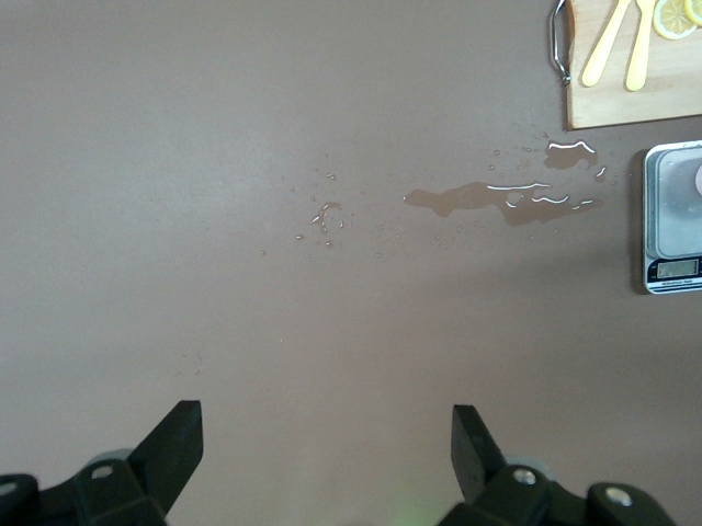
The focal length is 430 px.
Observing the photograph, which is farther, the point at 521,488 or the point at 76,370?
the point at 76,370

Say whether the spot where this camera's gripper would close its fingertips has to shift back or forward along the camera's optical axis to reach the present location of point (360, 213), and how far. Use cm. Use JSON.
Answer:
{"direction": "forward", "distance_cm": 43.4}

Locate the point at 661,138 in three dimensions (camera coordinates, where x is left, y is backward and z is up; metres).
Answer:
(-0.417, -0.571, 0.175)

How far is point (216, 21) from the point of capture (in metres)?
0.556

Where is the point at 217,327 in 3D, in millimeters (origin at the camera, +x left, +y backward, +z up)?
(204, -633, -89)

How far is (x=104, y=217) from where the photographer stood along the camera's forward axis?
0.606 metres

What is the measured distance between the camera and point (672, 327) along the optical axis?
0.619 meters

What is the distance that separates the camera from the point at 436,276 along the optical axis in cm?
61.3

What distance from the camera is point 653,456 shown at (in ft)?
2.150

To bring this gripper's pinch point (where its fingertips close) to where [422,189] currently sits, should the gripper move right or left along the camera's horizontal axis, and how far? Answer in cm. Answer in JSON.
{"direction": "right", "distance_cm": 10.5}

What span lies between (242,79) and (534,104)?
393 mm

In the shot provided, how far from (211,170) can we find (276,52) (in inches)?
7.16

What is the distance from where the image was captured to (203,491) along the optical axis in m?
0.684

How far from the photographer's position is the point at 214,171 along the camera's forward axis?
23.29 inches

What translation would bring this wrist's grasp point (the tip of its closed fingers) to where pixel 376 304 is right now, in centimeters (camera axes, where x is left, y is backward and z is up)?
(-4.3, -45.8, 0.9)

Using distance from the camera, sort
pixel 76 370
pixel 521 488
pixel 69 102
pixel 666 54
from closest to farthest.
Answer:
pixel 521 488, pixel 666 54, pixel 69 102, pixel 76 370

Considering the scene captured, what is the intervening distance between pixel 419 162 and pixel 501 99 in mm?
137

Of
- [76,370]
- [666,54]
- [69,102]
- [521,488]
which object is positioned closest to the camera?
[521,488]

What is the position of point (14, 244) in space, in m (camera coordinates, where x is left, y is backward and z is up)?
(0.495, -0.614, 0.033)

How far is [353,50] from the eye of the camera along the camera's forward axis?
55.9 centimetres

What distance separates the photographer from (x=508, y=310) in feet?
2.034

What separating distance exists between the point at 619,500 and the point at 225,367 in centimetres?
61.4

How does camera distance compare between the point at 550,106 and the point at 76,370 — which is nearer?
the point at 550,106

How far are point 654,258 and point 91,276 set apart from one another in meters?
0.800

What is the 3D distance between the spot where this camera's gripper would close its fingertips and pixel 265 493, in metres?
0.614

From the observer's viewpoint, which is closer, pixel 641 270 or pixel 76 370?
pixel 641 270

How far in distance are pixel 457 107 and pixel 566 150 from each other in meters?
0.160
